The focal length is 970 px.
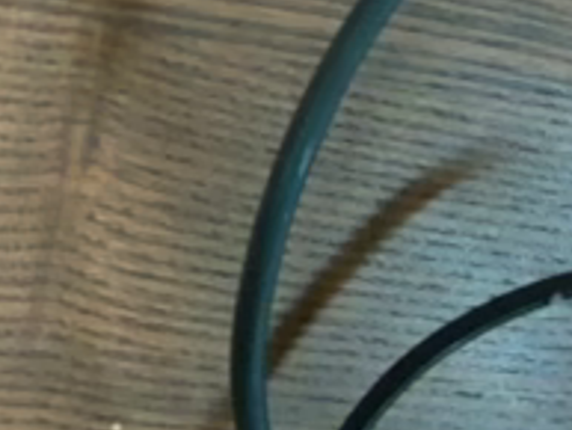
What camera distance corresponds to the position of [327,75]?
0.13 metres

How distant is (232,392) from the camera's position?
13.4cm

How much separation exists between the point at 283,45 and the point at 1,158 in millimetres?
40

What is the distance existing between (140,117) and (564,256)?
0.230ft

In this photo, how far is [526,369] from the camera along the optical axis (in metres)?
0.15

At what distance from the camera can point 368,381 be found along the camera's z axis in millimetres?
142

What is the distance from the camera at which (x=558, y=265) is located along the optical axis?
0.15 metres

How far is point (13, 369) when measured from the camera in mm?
121

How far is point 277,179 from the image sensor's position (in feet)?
0.43

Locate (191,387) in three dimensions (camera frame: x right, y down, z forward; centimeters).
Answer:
(-1.3, 2.4, 13.1)

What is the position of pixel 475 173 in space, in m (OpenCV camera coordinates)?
(0.027, -0.006, 0.143)

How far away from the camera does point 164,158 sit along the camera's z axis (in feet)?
0.41

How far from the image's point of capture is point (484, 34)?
140 mm

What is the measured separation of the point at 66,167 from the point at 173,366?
0.102 feet

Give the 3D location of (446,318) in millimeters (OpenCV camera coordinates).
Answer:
(23, 15, 146)
